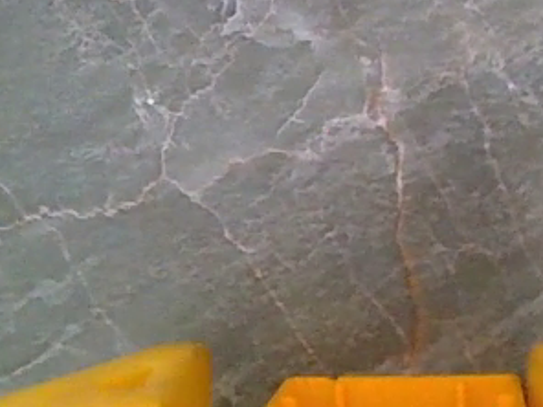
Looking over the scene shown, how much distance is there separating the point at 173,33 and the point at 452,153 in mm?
44

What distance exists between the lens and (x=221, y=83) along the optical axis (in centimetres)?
10.3

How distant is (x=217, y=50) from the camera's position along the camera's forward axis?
0.338ft

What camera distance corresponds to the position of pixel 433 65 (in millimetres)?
95

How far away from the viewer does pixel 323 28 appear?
9.9 cm

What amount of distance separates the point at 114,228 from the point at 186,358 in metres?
0.027

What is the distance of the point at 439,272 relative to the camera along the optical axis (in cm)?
9.7

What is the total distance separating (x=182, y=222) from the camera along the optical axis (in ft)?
0.348

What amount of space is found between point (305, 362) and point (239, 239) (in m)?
0.019

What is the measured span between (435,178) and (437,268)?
1.2cm

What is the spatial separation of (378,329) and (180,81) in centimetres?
4.5

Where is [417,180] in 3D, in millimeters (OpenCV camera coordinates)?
(20, -3, 97)

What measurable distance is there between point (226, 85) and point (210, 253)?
24mm

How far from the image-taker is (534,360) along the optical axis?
0.090m

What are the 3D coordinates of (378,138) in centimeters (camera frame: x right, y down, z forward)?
(1.5, -0.9, 9.8)

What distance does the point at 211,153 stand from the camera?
10.4 centimetres

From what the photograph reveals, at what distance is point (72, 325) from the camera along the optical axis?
0.366ft

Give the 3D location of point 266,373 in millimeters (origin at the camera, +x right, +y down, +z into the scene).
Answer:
(0, 23, 104)
